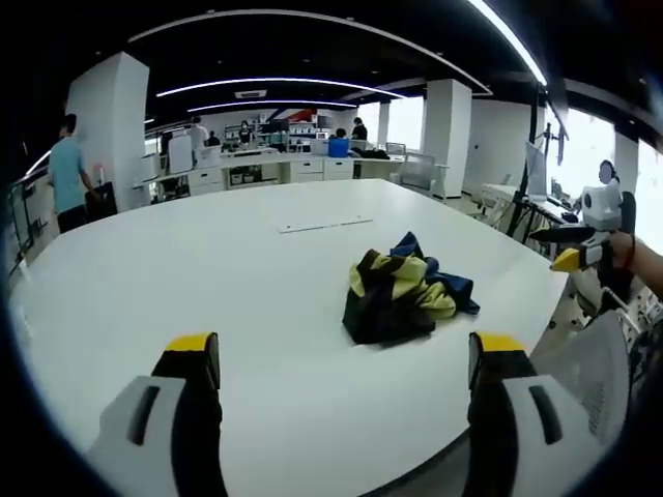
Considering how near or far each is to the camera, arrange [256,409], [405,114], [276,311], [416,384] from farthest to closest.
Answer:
[405,114]
[276,311]
[416,384]
[256,409]

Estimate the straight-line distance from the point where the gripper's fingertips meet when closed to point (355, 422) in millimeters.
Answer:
147

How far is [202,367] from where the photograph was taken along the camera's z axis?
0.216 feet

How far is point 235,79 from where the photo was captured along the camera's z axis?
3.19 m

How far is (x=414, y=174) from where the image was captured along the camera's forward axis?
2.77 meters

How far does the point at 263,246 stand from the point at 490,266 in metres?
0.57

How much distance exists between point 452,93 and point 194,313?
4786mm

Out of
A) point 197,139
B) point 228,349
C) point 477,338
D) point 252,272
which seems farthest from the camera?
point 197,139

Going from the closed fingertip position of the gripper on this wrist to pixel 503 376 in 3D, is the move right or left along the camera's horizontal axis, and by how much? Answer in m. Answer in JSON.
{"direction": "right", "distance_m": 0.065}

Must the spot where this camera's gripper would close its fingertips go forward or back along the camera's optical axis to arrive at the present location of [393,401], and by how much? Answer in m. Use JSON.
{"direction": "forward", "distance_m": 0.073}

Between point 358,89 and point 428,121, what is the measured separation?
2.91 metres

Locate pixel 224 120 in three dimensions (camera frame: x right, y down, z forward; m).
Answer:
(-3.627, -3.832, 5.276)

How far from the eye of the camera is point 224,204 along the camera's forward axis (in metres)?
0.80

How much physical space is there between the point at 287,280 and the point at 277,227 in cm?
25.2

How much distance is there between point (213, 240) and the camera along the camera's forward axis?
51.7 centimetres

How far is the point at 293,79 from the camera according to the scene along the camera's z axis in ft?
12.31

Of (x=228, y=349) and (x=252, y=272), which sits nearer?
(x=228, y=349)

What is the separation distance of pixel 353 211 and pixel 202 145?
372.2 cm

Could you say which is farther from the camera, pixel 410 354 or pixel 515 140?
pixel 515 140

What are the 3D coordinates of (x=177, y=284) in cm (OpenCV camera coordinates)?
(-33.0, 8.1, 34.6)

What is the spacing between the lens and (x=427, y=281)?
32.9 centimetres

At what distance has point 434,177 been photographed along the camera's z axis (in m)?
2.82

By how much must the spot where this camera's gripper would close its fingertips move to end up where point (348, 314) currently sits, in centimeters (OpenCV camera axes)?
(1.3, 5.3, 19.0)

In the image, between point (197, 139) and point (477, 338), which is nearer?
point (477, 338)

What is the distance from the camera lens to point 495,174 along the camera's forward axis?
3.80m

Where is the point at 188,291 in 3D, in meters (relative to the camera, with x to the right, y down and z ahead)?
(-0.290, 0.089, 0.334)

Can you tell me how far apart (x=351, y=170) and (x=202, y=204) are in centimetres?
207.4
